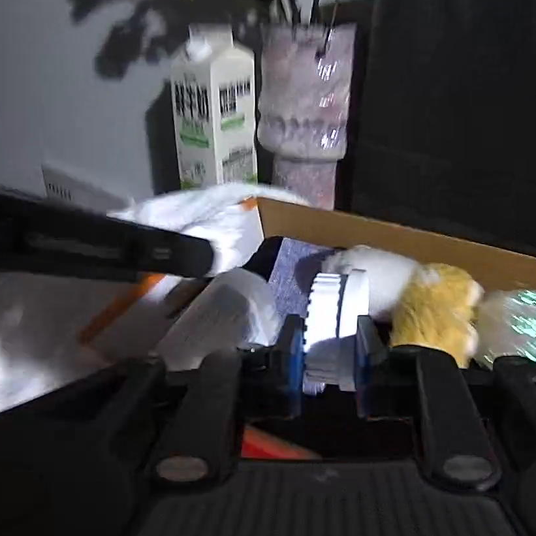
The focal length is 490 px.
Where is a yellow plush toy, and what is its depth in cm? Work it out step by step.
Pixel: (440, 299)
Opposite edges: (400, 299), (472, 321)
Size in pixels = sqrt((472 - 400)**2 + (321 - 299)**2) = 75 px
Physical size ~ 5.2 cm
Depth = focal length * physical size / size in pixels = 490 * 5.2 / 75 = 34.0 cm
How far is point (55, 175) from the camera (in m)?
1.102
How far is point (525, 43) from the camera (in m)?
0.382
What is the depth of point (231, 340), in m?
0.296
